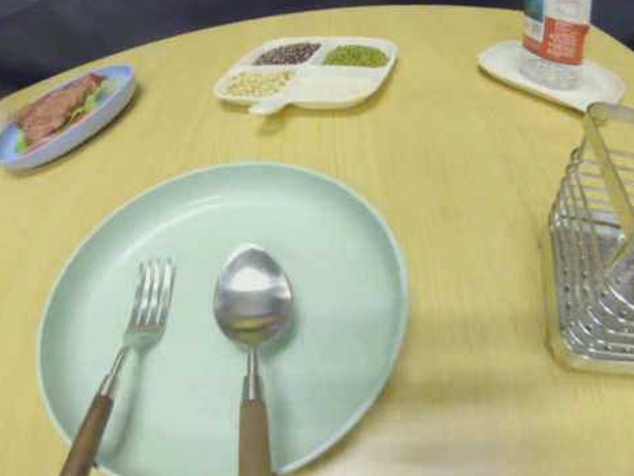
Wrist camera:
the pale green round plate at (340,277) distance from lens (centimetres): 21.9
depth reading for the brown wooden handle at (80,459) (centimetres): 13.2
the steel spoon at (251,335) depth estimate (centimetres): 18.6
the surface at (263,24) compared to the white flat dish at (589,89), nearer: white flat dish at (589,89)
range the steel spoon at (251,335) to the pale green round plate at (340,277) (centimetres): 6.0
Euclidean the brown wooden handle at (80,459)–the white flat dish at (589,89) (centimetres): 51.1
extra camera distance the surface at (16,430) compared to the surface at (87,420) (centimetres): 3.2
